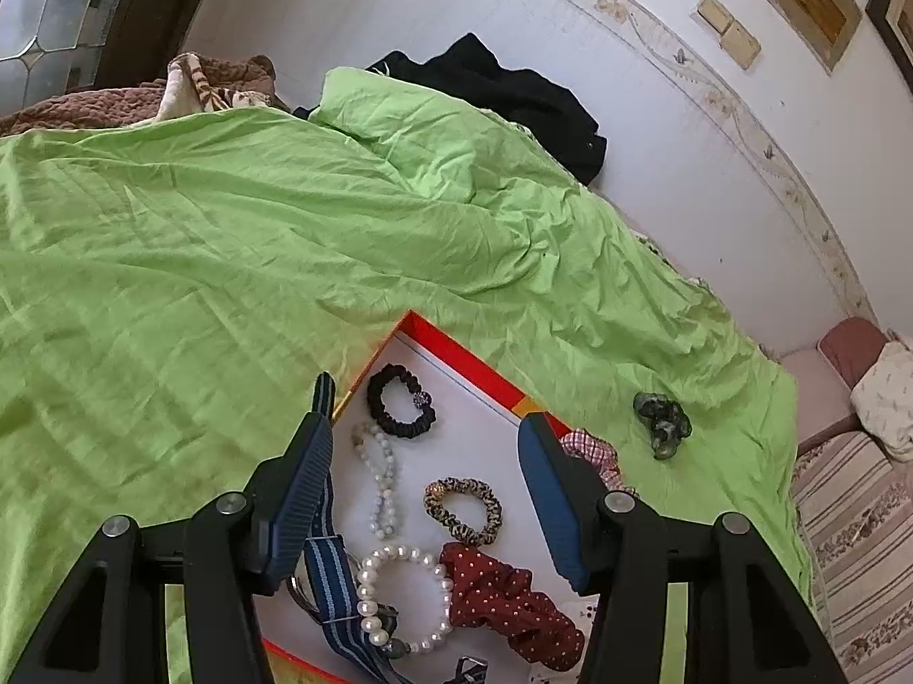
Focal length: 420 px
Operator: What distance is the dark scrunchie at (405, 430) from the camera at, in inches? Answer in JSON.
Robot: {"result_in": 10.6}
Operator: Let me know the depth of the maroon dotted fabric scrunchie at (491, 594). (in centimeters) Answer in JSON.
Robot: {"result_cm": 18.7}
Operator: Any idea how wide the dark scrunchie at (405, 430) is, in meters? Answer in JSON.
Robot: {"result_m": 0.054}
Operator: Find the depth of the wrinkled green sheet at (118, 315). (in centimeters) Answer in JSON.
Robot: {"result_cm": 19.1}
